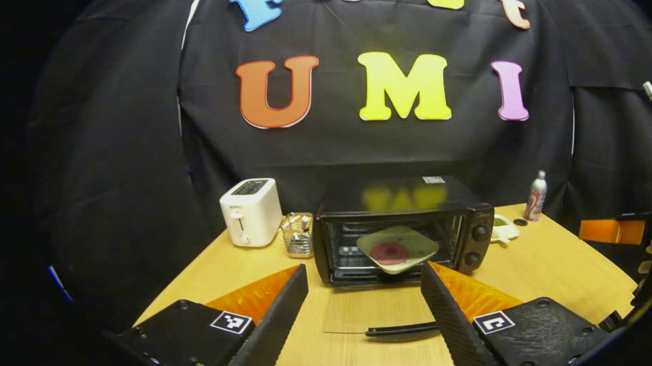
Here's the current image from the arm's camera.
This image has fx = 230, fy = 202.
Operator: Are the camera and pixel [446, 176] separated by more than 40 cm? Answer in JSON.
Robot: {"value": true}
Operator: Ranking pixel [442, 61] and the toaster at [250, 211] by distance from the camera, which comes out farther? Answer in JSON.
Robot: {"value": "pixel [442, 61]"}
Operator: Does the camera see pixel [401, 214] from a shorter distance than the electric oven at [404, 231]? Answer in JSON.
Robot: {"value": true}
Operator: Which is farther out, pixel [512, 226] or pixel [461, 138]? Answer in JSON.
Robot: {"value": "pixel [461, 138]"}
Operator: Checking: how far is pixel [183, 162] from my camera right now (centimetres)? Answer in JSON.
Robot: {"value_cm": 75.2}
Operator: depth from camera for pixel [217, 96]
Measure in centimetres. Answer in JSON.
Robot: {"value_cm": 71.8}
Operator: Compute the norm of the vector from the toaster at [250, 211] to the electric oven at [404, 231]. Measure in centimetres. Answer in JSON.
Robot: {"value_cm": 37.0}
